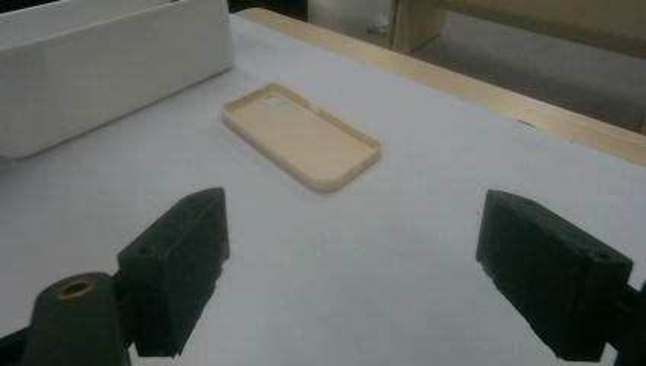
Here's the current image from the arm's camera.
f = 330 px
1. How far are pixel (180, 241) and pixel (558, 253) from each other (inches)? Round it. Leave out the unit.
3
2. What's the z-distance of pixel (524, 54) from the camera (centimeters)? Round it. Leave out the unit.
198
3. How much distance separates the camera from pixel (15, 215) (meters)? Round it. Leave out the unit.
0.26
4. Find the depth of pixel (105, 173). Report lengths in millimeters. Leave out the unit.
298
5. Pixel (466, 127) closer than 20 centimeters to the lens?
no
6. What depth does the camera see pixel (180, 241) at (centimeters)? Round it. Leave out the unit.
7
